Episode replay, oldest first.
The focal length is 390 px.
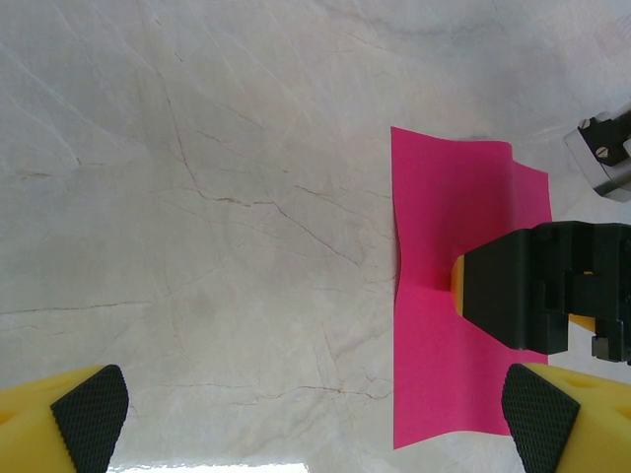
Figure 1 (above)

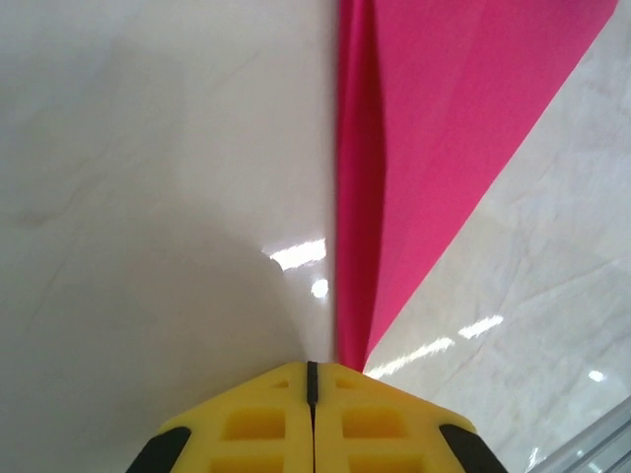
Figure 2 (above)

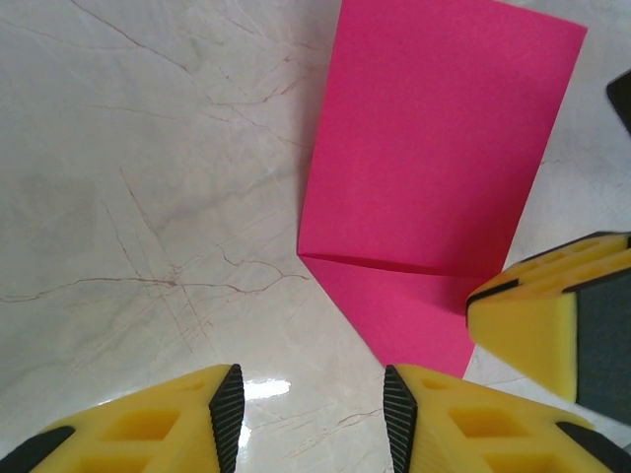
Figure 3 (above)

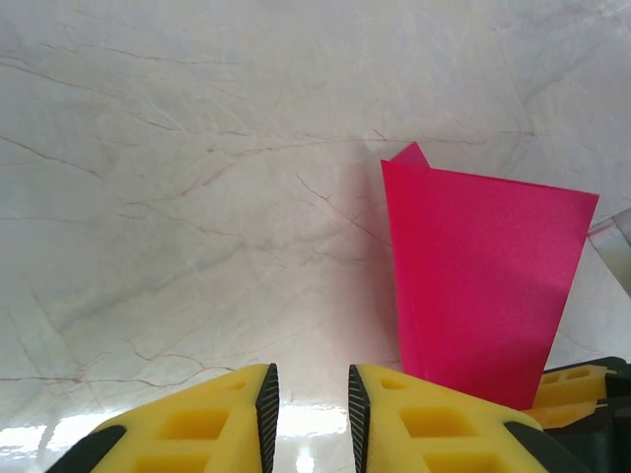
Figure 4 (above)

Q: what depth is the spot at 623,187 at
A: It's about 24.3 cm away.
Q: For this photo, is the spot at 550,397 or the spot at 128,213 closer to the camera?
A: The spot at 128,213, it seems.
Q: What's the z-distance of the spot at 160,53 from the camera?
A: About 13.4 cm.
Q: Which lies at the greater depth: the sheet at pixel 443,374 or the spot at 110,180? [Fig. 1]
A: The sheet at pixel 443,374 is further away.
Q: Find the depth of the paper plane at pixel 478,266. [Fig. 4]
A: Roughly 14.6 cm from the viewpoint.
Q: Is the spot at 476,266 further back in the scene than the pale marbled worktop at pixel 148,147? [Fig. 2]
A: yep
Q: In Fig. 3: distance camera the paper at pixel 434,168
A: Around 15.1 cm.
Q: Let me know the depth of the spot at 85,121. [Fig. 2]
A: The spot at 85,121 sits about 6.1 cm away.
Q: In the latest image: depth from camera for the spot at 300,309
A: Around 15.6 cm.
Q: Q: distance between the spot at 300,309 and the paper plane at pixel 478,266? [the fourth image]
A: I'd say 7.1 cm.
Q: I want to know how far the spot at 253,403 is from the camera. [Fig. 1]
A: 17.6 cm, roughly.
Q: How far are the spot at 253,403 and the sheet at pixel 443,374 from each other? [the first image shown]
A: Best guess: 13.0 cm.
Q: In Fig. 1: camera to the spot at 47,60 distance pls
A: The spot at 47,60 sits about 14.2 cm away.
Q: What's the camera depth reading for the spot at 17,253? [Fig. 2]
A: Somewhere near 6.2 cm.
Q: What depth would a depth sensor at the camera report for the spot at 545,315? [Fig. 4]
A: I'd estimate 14.5 cm.
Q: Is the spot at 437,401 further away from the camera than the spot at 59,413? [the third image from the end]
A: yep
